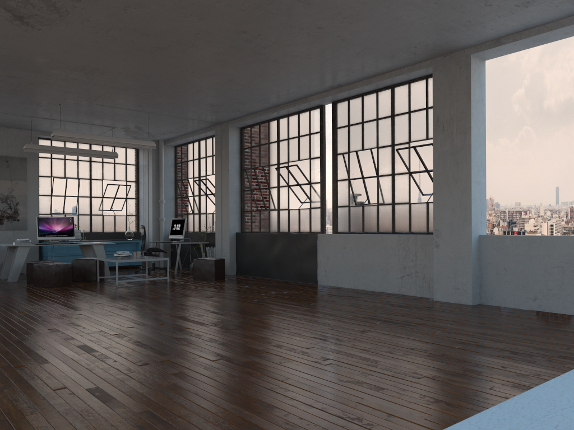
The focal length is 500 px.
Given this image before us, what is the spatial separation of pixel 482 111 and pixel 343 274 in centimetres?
331

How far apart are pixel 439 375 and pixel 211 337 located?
2.09 meters

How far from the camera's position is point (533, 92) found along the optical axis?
3246 centimetres

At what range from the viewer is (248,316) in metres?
5.55

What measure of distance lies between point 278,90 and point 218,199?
342 centimetres

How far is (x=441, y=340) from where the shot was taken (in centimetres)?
432

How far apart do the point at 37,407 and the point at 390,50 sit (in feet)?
18.3

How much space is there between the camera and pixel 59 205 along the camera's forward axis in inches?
478

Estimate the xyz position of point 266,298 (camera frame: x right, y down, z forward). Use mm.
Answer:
(-286, 979, 6957)

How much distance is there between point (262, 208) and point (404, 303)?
4547mm

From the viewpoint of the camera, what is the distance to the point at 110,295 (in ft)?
24.1

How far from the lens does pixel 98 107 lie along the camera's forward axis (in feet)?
30.3

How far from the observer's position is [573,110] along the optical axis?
29916 millimetres

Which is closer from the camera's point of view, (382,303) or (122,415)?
(122,415)

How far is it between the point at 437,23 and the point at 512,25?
2.82 feet

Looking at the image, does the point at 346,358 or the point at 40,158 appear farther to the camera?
the point at 40,158

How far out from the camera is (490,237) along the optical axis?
627 centimetres

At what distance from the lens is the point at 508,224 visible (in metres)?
33.8

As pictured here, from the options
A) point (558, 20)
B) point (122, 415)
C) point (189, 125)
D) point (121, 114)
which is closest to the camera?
point (122, 415)

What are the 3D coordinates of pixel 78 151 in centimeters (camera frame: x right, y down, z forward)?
(-440, -164, 1050)

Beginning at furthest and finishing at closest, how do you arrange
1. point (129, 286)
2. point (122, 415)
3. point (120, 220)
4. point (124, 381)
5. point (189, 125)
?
point (120, 220) → point (189, 125) → point (129, 286) → point (124, 381) → point (122, 415)

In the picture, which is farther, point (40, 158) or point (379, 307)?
point (40, 158)

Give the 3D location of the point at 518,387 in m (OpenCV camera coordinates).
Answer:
(1.42, 0.98, 3.05)
